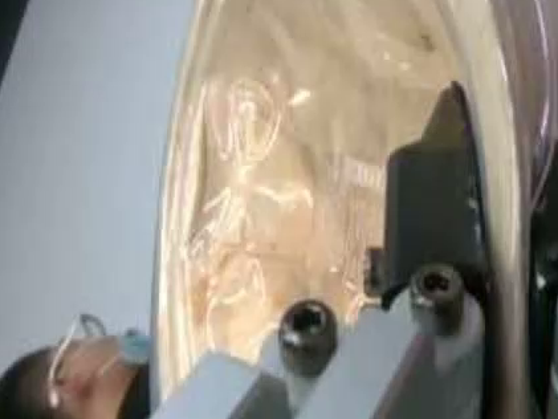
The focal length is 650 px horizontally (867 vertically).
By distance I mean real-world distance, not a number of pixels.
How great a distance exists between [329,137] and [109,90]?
411.4 centimetres

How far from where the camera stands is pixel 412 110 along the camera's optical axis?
170 millimetres

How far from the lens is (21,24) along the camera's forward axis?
4514mm

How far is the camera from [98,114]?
4.11 meters

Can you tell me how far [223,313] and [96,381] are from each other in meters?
0.93

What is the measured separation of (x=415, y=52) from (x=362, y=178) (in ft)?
0.12

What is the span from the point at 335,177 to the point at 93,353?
0.99 meters

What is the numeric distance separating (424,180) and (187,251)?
0.12 meters

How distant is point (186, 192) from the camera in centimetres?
22.2

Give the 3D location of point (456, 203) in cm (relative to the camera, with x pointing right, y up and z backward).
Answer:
(3.1, 0.1, -11.0)

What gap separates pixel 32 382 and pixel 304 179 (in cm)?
98.5

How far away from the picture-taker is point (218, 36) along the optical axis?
210 mm

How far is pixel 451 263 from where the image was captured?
101mm

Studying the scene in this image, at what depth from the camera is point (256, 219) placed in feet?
0.69

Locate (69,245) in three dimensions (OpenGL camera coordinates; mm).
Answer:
(-1089, -136, -3801)

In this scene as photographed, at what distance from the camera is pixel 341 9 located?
174mm

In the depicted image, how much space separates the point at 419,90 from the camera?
6.55 inches

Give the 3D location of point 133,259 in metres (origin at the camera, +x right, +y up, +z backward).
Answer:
(-0.741, -0.189, -3.681)
